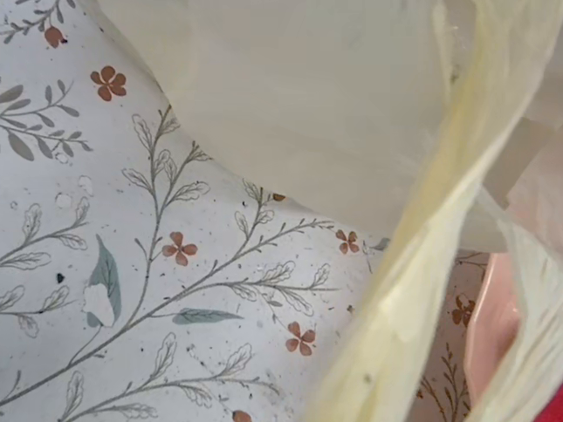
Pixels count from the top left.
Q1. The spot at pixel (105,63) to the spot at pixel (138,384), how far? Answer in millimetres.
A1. Approximately 137mm.

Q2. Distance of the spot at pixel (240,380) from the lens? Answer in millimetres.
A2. Approximately 229mm.

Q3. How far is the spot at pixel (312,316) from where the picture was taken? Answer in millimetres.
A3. Approximately 255mm.

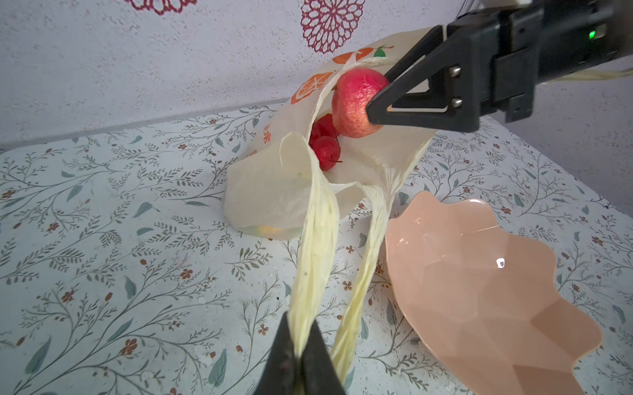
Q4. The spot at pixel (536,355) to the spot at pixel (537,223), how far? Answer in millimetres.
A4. Approximately 263mm.

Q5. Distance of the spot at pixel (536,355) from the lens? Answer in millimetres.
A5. Approximately 259mm.

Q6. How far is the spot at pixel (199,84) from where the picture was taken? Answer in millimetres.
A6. Approximately 486mm.

